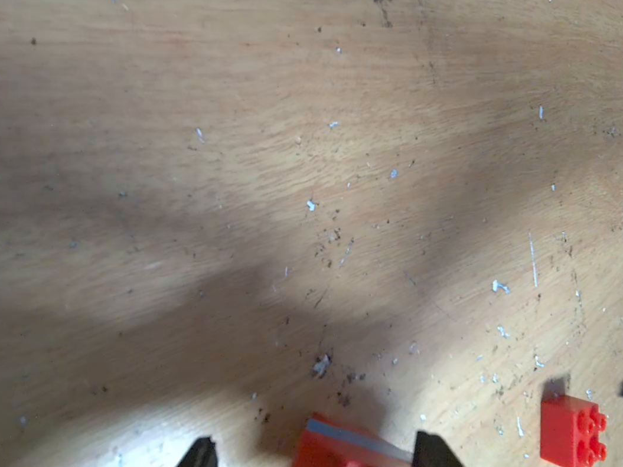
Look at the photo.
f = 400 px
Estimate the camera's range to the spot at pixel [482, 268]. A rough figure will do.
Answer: The spot at pixel [482, 268] sits about 21 centimeters away.
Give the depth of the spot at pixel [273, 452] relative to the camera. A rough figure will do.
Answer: I'd say 14 centimeters.
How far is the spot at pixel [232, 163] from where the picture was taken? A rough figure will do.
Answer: Roughly 13 centimeters from the viewpoint.
